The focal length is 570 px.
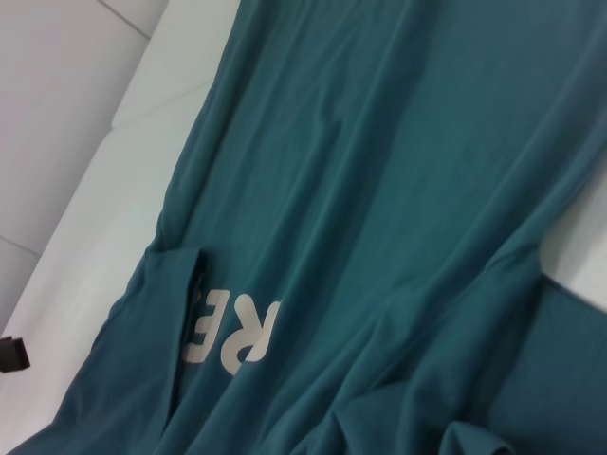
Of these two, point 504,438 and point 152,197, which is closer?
point 504,438

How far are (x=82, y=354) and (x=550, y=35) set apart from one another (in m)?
0.478

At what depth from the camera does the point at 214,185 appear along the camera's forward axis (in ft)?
1.674

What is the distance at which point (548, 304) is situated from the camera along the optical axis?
0.763 ft

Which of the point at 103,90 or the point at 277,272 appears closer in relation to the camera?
the point at 277,272

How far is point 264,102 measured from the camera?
0.514m

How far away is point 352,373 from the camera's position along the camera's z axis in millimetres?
286

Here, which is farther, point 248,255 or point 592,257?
point 248,255

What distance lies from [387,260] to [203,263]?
192mm

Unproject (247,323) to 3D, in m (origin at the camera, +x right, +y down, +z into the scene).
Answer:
(-0.040, 0.061, 0.375)

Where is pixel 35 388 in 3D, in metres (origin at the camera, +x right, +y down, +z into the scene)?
(-0.282, 0.164, 0.600)

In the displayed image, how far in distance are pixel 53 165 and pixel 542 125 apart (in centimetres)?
78.8

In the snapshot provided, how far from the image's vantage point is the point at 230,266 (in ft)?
1.406

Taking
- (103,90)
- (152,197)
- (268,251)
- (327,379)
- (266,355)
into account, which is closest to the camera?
(327,379)

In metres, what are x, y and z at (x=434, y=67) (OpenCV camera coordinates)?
(0.079, -0.102, 0.362)

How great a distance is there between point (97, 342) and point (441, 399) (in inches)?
13.92

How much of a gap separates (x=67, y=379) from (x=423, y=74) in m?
0.428

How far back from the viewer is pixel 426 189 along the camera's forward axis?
316 mm

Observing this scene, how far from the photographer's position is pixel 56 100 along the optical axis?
0.876 meters

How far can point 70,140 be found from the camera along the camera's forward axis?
893 millimetres

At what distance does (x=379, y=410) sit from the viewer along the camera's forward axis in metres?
0.266

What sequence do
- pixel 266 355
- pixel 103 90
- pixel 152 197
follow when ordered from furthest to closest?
1. pixel 103 90
2. pixel 152 197
3. pixel 266 355

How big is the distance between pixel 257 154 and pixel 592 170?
0.938 feet
